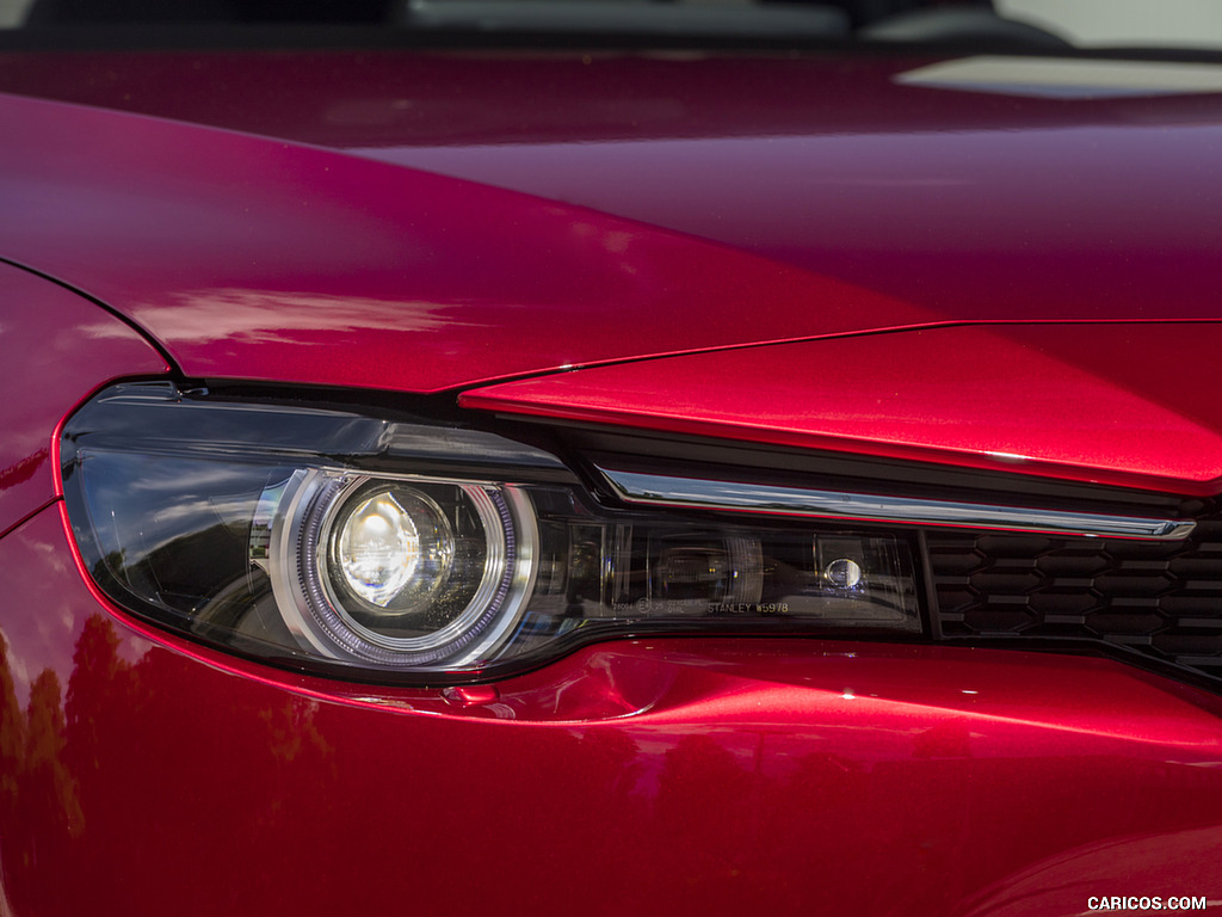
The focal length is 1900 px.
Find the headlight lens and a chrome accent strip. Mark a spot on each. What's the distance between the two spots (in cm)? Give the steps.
Headlight lens: pixel (423, 542), depth ≈ 89.4 cm
Chrome accent strip: pixel (880, 505), depth ≈ 89.5 cm
Offset in the image plane ≈ 21.6 cm
Depth offset = 89.5 − 89.4 = 0.1 cm
Distance = √(offset in the image plane² + depth offset²) = √(21.6² + 0.1²) = 21.6 cm
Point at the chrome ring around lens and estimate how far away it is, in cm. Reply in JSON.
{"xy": [363, 641], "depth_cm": 88.9}
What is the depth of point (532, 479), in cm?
89.7
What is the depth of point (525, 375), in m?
0.884
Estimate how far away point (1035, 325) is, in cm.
91.7
